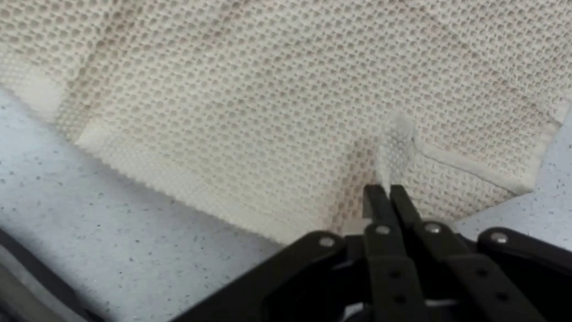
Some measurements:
- the point at (15, 31) depth (m): 0.20
- the point at (558, 109) depth (m): 0.23
- the point at (208, 116) depth (m): 0.22
- the point at (129, 202) depth (m): 0.23
- the point at (58, 118) depth (m): 0.21
- the point at (103, 60) depth (m): 0.20
- camera depth of the point at (117, 266) (m): 0.25
- measured distance the point at (58, 118) to the point at (103, 60) (m): 0.04
